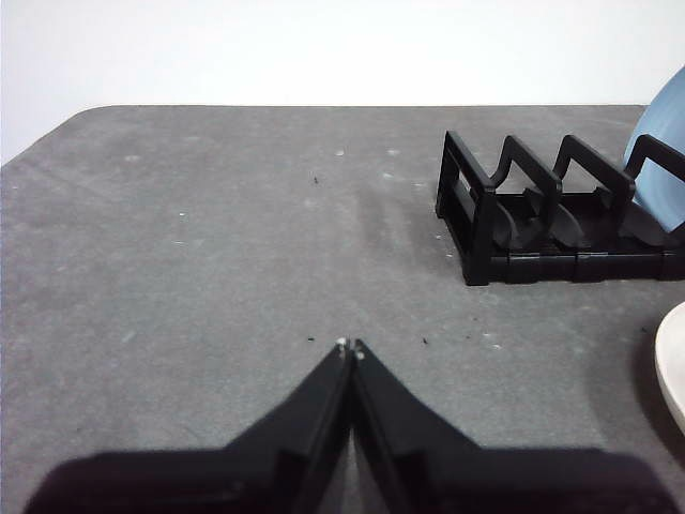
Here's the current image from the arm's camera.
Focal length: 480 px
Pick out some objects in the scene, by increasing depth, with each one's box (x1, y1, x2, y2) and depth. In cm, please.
1. black dish rack: [436, 132, 685, 285], 35.4 cm
2. light blue plate: [624, 67, 685, 231], 43.8 cm

